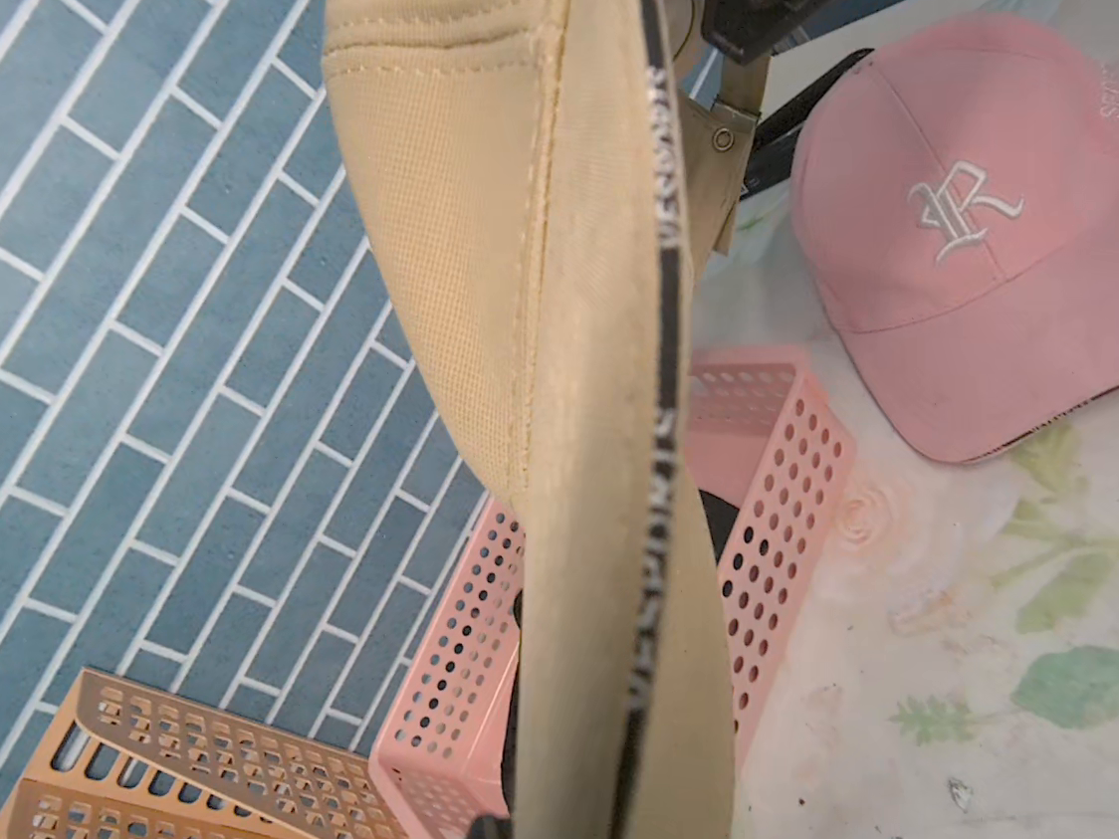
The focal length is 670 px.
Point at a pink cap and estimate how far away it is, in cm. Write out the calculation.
Location: (1030, 264)
Opposite edges: (916, 35), (1096, 395)
Size in pixels = sqrt((1096 - 916)**2 + (395 - 35)**2) = 402 px
Physical size ~ 20.3 cm
Depth = focal length * physical size / size in pixels = 670 * 20.3 / 402 = 33.8 cm
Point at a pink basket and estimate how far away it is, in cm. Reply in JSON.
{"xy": [453, 725], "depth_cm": 52.9}
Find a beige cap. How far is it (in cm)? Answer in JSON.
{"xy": [500, 86], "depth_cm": 12.1}
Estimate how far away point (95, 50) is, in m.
0.443
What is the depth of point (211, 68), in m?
0.479
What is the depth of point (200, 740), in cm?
48.9
